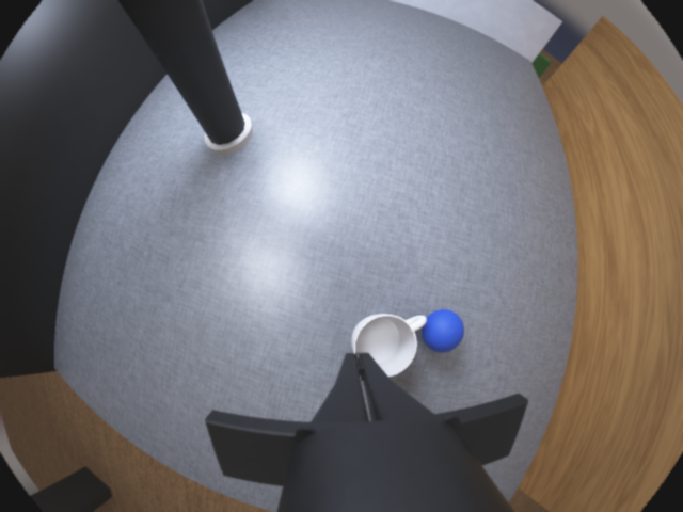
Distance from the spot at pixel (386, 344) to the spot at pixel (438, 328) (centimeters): 7.6
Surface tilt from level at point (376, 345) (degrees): 0
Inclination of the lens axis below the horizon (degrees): 78
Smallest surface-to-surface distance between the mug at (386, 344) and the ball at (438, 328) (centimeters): 0.5
